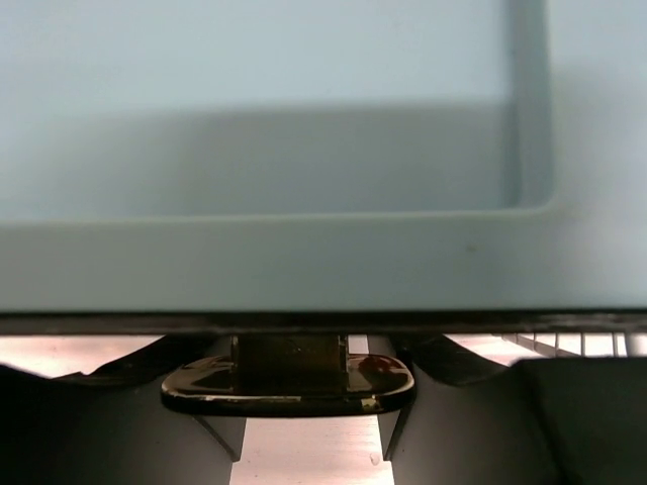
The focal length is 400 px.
Q1. Ranking the point at x=155, y=444 and the point at x=590, y=437 by distance from the camera, which comes out farther?
A1. The point at x=155, y=444.

Q2. From where this photo was taken, how far away is the point at x=570, y=455? Roughly is fine.
A2. Approximately 3 cm.

Q3. In this picture, how far from the camera is the point at x=626, y=401? Roughly is fine.
A3. Approximately 3 cm.

Q4. What is the direct line distance between the point at x=155, y=444 and the point at x=626, y=401? Roughly is fine.
A4. Approximately 6 cm.

Q5. Estimate the camera's range to the point at x=627, y=445. Roughly is fine.
A5. Approximately 3 cm.

Q6. Estimate the distance from the camera to the point at x=559, y=419. Roughly is fine.
A6. Approximately 3 cm.

Q7. How far into the scene is the point at x=510, y=428, counting from the camera? Roughly is fine.
A7. Approximately 3 cm.

